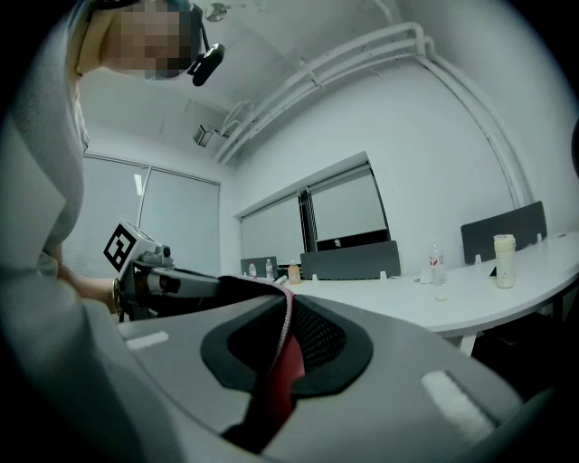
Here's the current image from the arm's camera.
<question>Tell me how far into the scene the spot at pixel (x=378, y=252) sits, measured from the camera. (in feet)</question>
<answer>Somewhere near 2.6 ft.</answer>
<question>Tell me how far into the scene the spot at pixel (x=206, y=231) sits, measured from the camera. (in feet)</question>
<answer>Somewhere near 6.0 ft.</answer>
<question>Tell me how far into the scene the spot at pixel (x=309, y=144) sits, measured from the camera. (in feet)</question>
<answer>Somewhere near 4.3 ft.</answer>
